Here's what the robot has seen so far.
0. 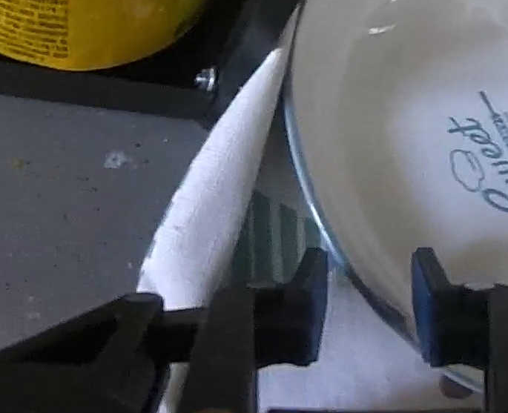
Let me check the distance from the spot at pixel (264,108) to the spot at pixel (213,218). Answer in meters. About 0.03 metres apart.
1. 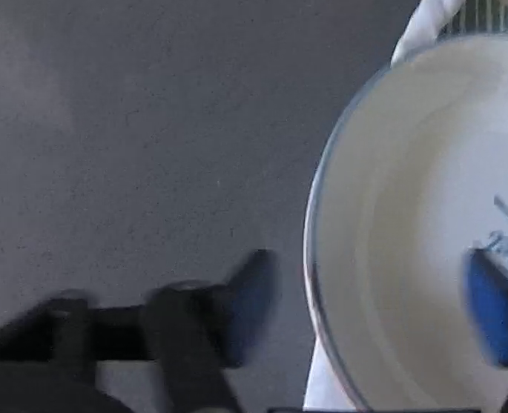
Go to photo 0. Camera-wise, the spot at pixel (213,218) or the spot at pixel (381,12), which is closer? Going with the spot at pixel (213,218).
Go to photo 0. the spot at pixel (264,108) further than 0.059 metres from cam yes
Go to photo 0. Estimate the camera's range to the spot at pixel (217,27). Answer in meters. Looks like 0.17 metres.
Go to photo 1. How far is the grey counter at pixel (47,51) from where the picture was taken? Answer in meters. About 0.25 metres from the camera.
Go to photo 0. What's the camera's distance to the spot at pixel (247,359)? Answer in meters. 0.08 metres.
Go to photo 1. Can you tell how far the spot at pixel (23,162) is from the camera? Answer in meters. 0.23 metres or so.
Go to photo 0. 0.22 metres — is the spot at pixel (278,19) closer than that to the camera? yes
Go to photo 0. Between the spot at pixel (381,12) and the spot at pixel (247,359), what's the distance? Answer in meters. They're about 0.17 metres apart.
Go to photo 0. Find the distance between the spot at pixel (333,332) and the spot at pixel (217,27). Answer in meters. Roughly 0.10 metres in a straight line.
